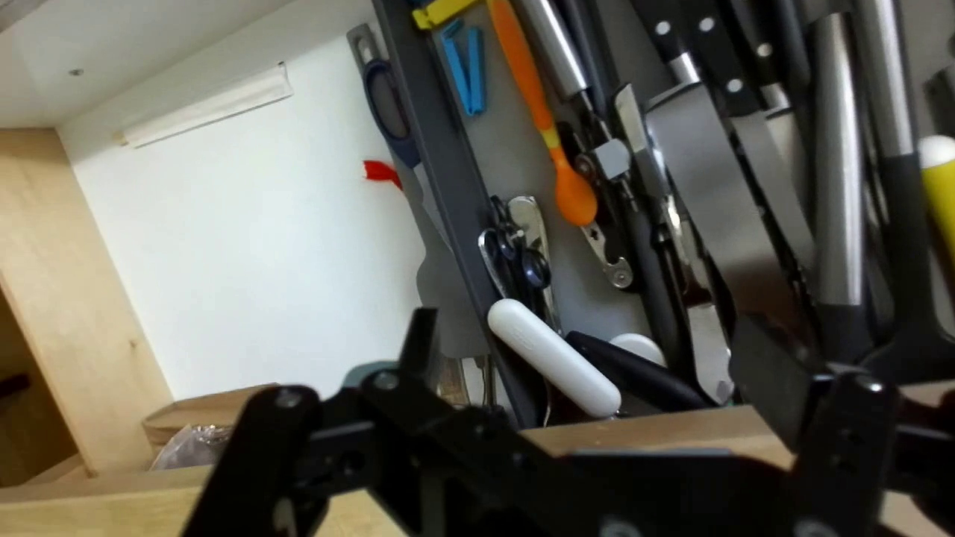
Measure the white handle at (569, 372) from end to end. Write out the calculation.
Real size ≈ 11.0 cm
Opposite edges: (492, 305), (615, 412)
Apparent size = √((615 − 492)² + (412 − 305)²) = 163 px
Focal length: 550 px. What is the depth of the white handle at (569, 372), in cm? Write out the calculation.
Distance = focal length × real size ÷ apparent size = 550 × 11.0 ÷ 163 = 37.1 cm
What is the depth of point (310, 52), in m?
0.418
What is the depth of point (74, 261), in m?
0.526
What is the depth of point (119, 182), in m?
0.522
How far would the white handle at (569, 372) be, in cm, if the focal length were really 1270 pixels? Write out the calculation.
Distance = focal length × real size ÷ apparent size = 1270 × 11.0 ÷ 163 = 85.7 cm
